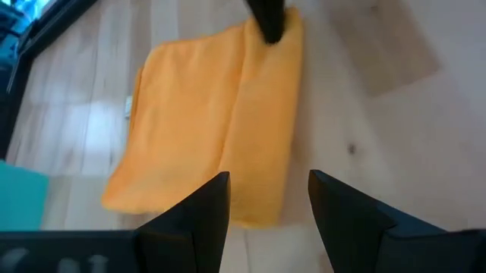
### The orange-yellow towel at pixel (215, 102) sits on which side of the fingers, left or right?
Left, as far as I can tell.

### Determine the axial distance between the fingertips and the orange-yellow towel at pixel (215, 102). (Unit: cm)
Approx. 9.6 centimeters.

